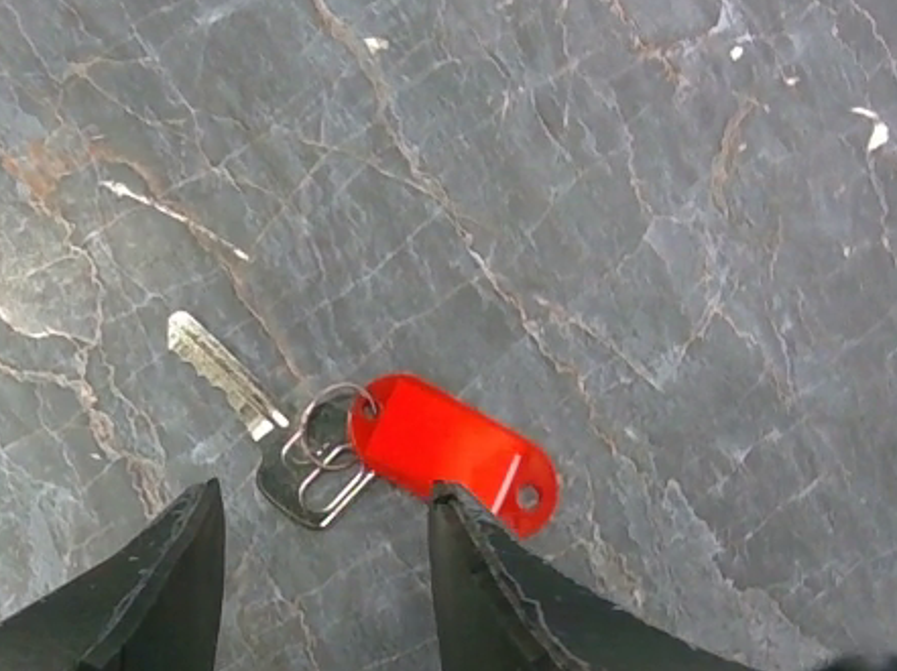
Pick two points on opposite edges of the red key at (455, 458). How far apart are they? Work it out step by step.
Real size ≈ 4.9 cm
Endpoints: (354, 402), (552, 511)
Size in pixels = √((552 - 354)² + (511 - 402)²) = 226 px
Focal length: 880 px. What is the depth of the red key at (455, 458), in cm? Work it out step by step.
Distance = focal length × real size / size in pixels = 880 × 4.9 / 226 = 19.1 cm
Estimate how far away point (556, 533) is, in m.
0.190
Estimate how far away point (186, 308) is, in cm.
18.0
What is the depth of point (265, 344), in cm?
18.2
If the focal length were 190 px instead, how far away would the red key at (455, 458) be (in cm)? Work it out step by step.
Distance = focal length × real size / size in pixels = 190 × 4.9 / 226 = 4.1 cm
